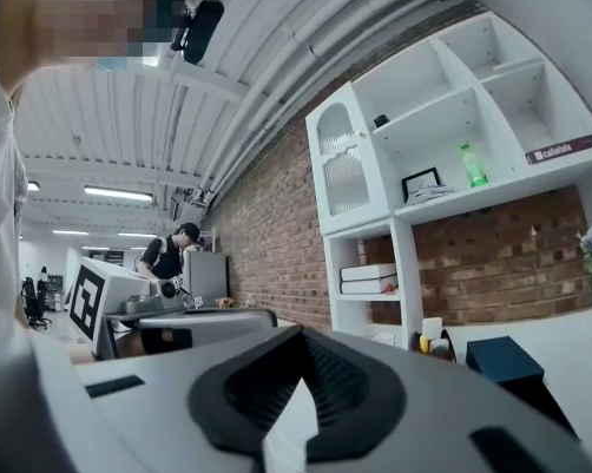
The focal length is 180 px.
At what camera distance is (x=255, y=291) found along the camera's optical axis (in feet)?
5.981

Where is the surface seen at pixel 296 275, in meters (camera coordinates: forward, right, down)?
(1.330, 0.003, 0.296)

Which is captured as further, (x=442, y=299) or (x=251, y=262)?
(x=251, y=262)

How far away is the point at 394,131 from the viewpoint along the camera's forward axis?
21.56 inches

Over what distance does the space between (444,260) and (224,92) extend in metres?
1.967

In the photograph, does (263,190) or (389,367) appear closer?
(389,367)

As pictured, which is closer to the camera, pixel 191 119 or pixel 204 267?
pixel 191 119

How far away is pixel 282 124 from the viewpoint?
1.624 metres

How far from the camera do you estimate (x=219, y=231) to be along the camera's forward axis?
9.450 ft

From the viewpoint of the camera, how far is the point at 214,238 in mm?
2992

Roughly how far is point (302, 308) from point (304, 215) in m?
0.692

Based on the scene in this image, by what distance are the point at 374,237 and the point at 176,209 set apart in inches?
150.81

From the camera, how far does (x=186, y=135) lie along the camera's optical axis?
1.907 metres

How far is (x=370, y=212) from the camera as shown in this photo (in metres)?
0.553

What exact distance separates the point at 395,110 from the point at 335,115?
0.315 metres

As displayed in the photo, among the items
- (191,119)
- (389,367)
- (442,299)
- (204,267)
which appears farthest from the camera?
(204,267)

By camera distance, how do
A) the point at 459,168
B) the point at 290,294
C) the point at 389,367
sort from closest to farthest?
the point at 389,367 → the point at 459,168 → the point at 290,294

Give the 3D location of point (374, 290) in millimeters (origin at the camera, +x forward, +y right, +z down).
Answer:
(578, 276, 192)

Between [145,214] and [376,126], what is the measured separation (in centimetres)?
441.9

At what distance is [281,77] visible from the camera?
1286 mm

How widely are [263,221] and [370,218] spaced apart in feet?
4.395

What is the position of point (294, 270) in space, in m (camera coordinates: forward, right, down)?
(1.360, -0.015, 0.265)

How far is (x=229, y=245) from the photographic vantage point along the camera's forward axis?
8.125ft
